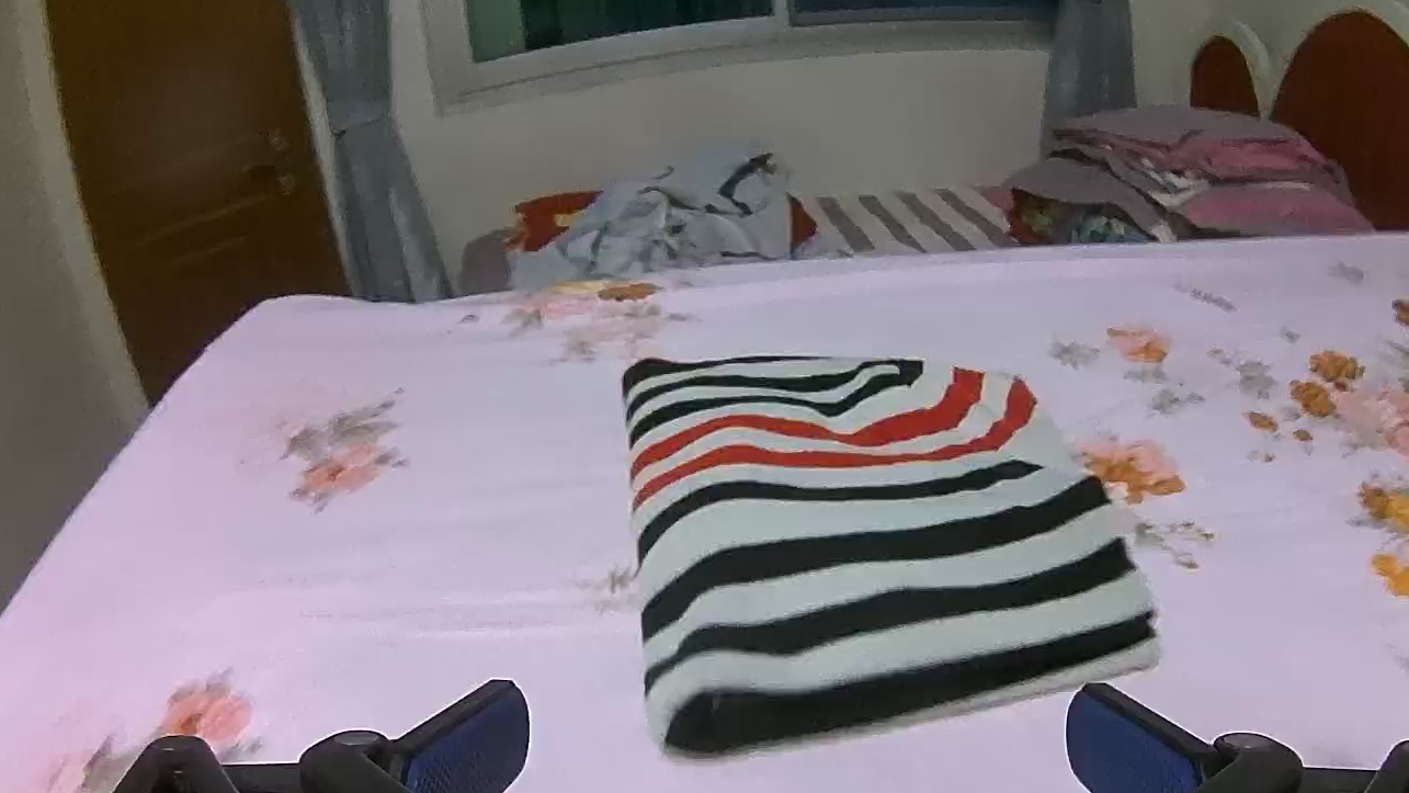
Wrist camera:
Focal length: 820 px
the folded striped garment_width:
22.0 cm
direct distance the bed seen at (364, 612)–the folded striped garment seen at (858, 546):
25.7 cm
